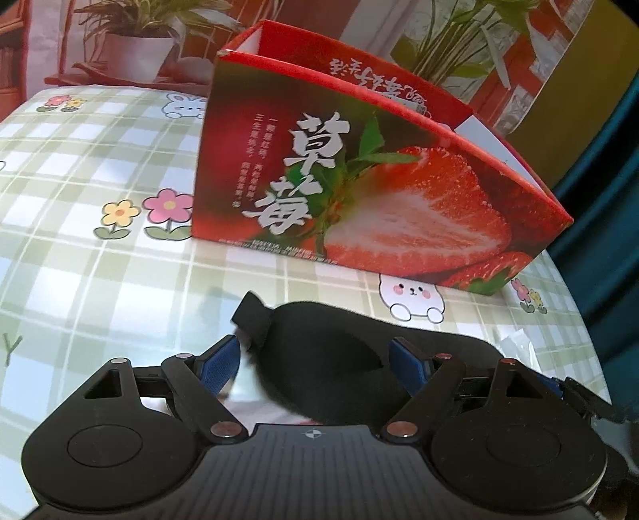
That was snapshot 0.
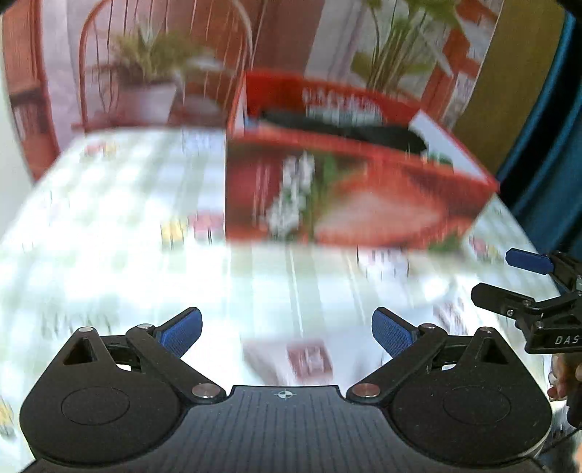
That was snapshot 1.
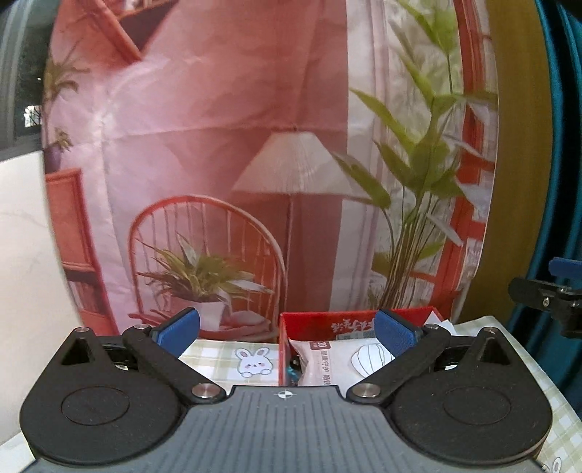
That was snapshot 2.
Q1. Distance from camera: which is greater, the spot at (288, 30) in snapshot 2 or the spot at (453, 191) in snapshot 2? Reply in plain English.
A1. Between the spot at (288, 30) in snapshot 2 and the spot at (453, 191) in snapshot 2, the object deeper in the scene is the spot at (453, 191) in snapshot 2.

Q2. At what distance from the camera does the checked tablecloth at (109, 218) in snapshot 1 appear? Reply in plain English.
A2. Measured from the camera, the checked tablecloth at (109, 218) in snapshot 1 is 0.276 metres away.

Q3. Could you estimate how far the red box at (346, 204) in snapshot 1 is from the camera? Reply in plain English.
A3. In camera coordinates, the red box at (346, 204) in snapshot 1 has a depth of 0.253 metres.

